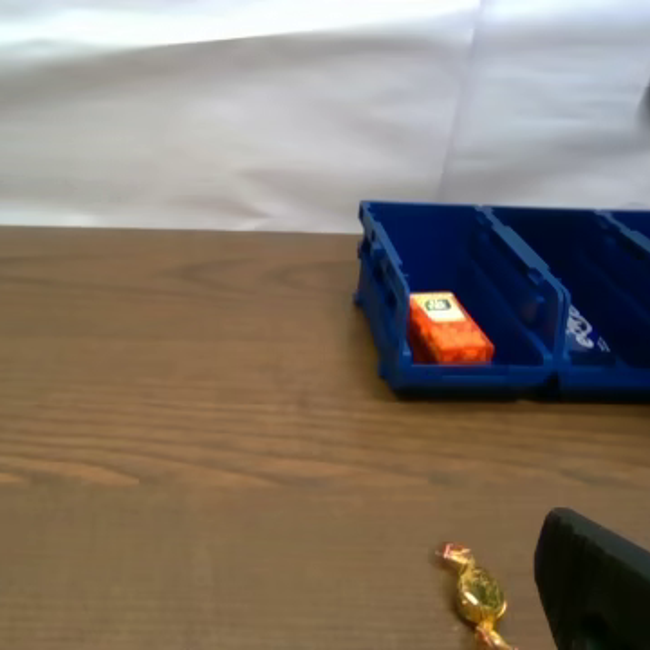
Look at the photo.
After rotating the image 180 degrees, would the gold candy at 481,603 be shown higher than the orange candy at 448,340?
yes
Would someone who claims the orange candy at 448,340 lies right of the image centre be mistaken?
no
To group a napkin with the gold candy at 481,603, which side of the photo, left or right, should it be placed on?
right
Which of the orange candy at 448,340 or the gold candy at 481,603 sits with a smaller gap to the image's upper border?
the orange candy
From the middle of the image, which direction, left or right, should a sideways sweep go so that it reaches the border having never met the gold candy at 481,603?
left
